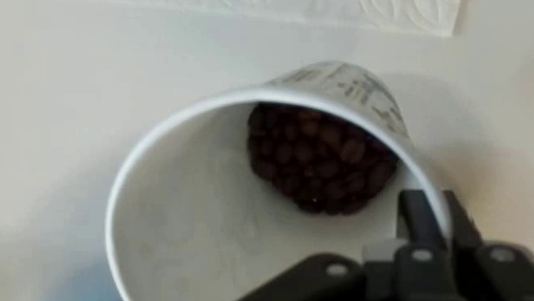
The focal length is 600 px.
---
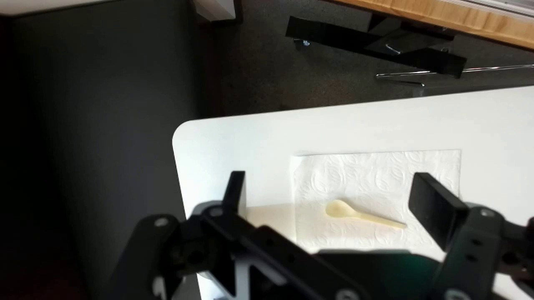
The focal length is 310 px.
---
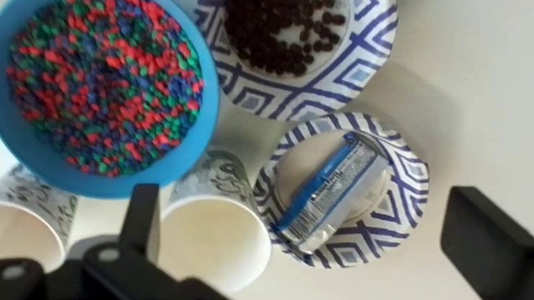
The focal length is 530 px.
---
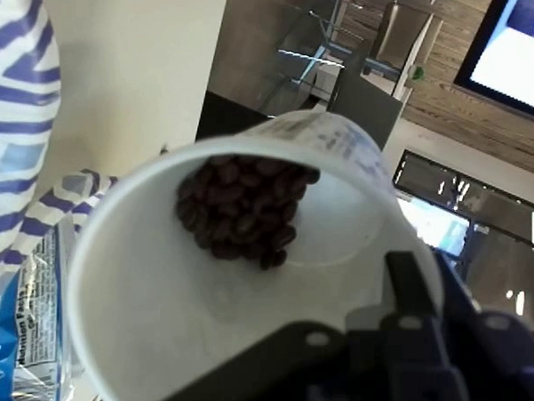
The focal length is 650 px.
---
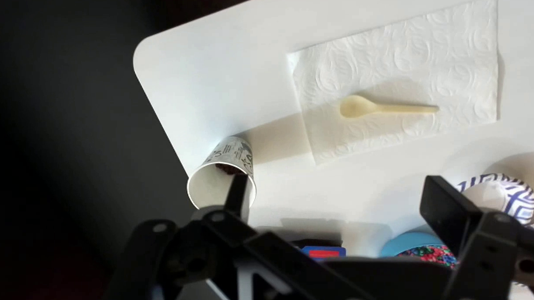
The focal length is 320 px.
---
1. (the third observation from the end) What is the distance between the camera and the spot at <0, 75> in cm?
37.7 cm
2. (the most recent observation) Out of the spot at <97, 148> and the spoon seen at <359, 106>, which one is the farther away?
the spot at <97, 148>
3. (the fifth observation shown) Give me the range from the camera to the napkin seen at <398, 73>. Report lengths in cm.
45.4 cm
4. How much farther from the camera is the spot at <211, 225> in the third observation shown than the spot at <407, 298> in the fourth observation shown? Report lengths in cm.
37.4 cm
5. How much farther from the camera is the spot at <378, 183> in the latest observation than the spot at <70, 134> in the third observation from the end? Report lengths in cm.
10.7 cm
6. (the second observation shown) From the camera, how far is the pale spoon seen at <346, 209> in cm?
54.7 cm
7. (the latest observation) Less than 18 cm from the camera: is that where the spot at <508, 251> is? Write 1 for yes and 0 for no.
1
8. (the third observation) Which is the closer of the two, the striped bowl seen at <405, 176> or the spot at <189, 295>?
the spot at <189, 295>
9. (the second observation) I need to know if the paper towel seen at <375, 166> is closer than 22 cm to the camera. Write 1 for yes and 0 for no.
0
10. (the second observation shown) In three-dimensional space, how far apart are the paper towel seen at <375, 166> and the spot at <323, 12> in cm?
87.8 cm
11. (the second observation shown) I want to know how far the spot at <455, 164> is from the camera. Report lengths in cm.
50.7 cm
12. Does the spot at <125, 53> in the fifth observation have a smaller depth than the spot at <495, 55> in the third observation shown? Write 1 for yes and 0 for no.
0
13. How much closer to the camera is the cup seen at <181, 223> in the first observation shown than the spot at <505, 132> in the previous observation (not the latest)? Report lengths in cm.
408.5 cm
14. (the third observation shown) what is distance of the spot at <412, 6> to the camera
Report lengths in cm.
43.4 cm
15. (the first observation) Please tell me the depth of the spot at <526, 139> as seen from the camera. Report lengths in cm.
37.6 cm
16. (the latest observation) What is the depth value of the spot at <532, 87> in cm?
45.1 cm
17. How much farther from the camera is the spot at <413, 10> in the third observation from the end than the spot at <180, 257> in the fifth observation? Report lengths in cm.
32.6 cm
